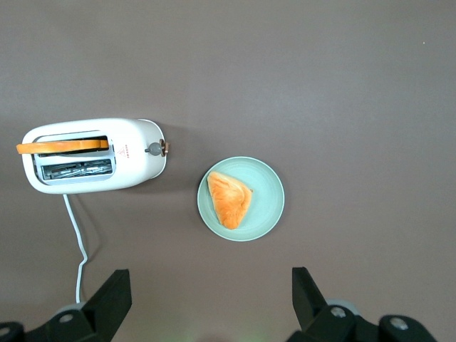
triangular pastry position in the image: <229, 200>
